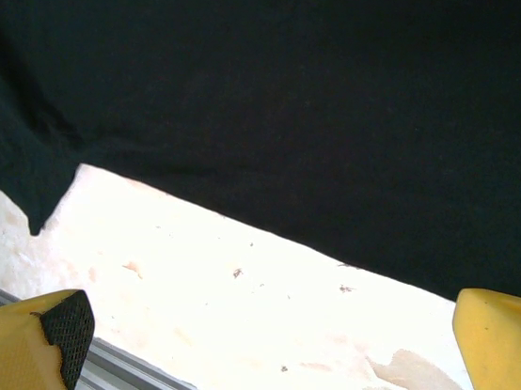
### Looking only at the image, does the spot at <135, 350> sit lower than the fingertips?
yes

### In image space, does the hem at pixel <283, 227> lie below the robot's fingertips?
no

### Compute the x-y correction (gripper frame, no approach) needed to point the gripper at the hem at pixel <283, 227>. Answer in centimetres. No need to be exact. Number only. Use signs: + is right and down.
[1, 5]

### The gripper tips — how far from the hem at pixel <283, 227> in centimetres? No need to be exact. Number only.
12

